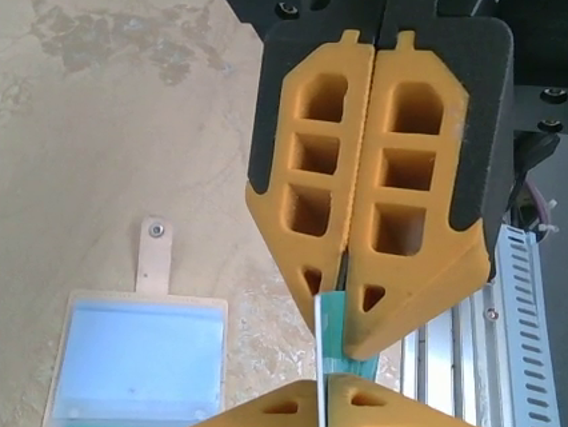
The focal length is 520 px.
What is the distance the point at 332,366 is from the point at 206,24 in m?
0.51

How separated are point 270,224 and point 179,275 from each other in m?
0.28

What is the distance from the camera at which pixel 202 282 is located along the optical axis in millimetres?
383

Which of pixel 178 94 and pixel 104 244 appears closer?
pixel 104 244

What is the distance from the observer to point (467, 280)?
105 mm

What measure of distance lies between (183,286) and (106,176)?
0.11 m

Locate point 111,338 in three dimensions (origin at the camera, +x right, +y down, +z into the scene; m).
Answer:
(-0.111, 0.080, 0.342)

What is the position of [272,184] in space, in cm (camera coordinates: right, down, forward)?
(-0.2, -0.6, 11.3)

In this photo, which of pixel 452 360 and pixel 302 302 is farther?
pixel 452 360

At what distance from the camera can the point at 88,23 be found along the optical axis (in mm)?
508

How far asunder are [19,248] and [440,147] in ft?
1.13

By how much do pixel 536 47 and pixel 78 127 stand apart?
0.39m

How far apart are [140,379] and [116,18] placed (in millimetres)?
362

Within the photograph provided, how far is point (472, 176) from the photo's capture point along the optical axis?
0.309 feet

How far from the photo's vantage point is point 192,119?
0.47 m

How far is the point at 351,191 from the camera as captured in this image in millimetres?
105

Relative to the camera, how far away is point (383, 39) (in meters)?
0.10

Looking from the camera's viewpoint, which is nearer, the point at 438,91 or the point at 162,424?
the point at 438,91

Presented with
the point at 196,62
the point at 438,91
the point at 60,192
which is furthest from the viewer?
the point at 196,62

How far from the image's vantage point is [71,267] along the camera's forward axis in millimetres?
367

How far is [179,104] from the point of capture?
0.48m

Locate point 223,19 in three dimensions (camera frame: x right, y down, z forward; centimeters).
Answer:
(-6.5, -20.9, 56.1)

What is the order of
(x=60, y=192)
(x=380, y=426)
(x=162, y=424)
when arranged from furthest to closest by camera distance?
1. (x=60, y=192)
2. (x=162, y=424)
3. (x=380, y=426)
